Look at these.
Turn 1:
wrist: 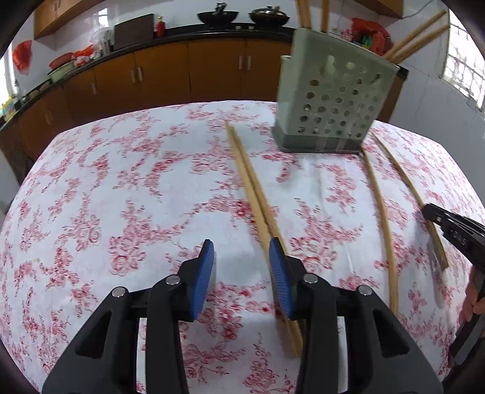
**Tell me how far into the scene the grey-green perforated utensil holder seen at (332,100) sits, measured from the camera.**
165 mm

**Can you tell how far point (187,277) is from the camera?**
78 mm

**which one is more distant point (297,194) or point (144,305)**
point (297,194)

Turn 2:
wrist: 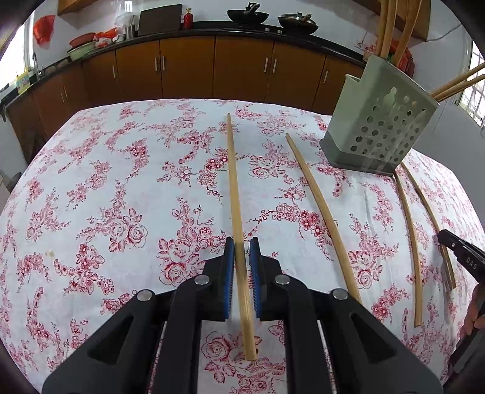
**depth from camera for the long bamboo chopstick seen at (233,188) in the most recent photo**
168 mm

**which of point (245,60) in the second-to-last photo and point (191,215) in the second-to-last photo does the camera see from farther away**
point (245,60) in the second-to-last photo

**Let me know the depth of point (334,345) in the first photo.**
40 mm

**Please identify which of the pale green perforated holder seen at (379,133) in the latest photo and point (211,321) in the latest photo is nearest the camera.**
point (211,321) in the latest photo

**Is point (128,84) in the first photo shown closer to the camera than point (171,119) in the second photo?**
no

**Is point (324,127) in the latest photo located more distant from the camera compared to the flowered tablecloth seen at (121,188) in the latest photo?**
yes

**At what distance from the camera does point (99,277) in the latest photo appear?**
99 mm

